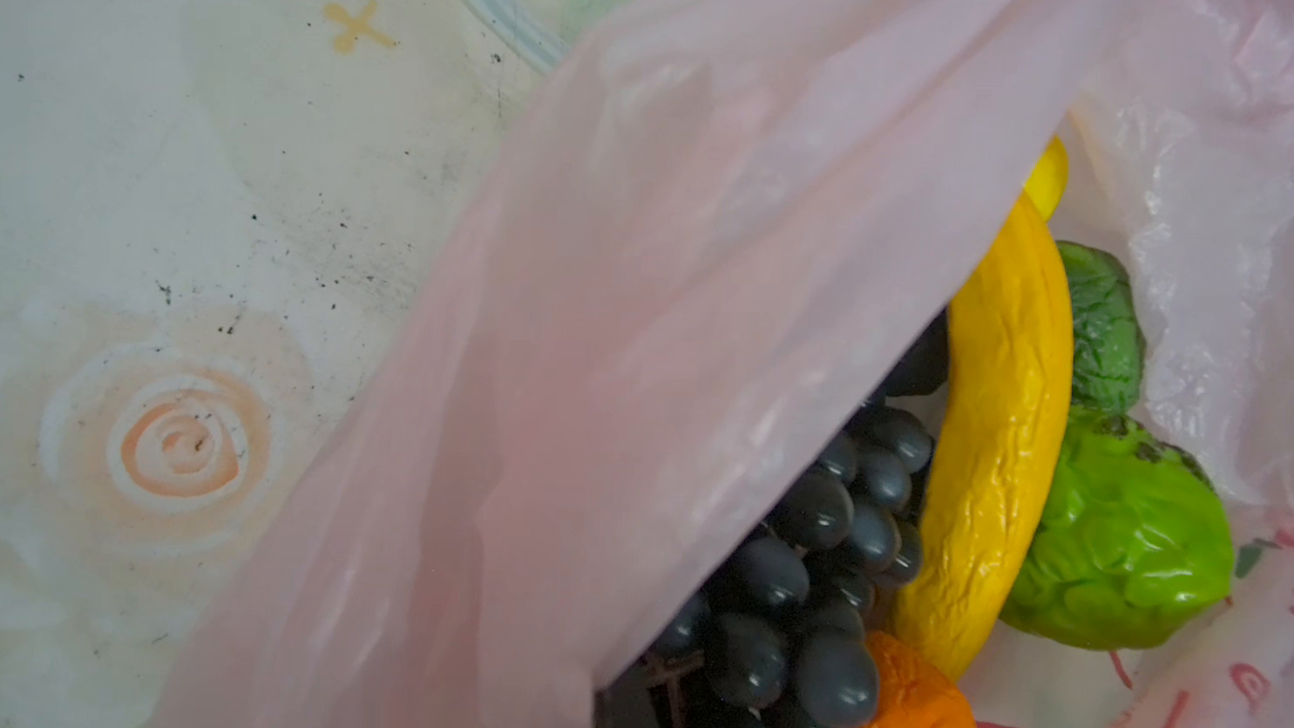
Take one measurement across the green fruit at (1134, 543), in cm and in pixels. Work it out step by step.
Physical size ≈ 6.1 cm
Endpoints: (1099, 649), (1168, 446)
Apparent size = √((1168 - 1099)² + (649 - 446)²) = 214 px
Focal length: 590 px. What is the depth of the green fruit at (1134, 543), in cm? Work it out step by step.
Distance from the camera = focal length · physical size / apparent size = 590 · 6.1 / 214 = 16.8 cm
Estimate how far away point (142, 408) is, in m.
0.151
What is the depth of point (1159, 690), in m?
0.150
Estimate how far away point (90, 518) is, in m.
0.141
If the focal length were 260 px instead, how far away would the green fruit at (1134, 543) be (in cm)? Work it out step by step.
Distance from the camera = focal length · physical size / apparent size = 260 · 6.1 / 214 = 7.4 cm
